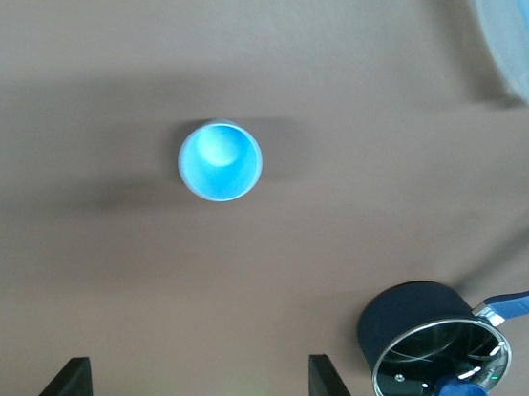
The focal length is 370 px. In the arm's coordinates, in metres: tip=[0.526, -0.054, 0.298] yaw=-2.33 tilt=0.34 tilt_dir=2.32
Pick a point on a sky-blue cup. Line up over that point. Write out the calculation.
Sky-blue cup: pixel (220, 156)
Going straight down, the gripper lands at: (218, 168)
Gap right in the image ≈ 0.002 m
Gap up in the image ≈ 0.010 m
Image right, in the arm's axes = (cos(yaw), sin(yaw)) = (cos(-2.33), sin(-2.33)) = (-0.688, -0.725)
Image up, in the arm's axes = (-sin(yaw), cos(yaw)) = (0.725, -0.688)
Move = gap right * image right + gap up * image up = 0.002 * (-0.688, -0.725) + 0.010 * (0.725, -0.688) = (0.006, -0.008) m
Target = tip + move = (0.526, -0.054) + (0.006, -0.008) = (0.532, -0.062) m
Length of the move = sqrt(0.006^2 + (-0.008)^2) = 0.010 m
Already lined up (within 0.02 m)? 0.010 < 0.02, so yes
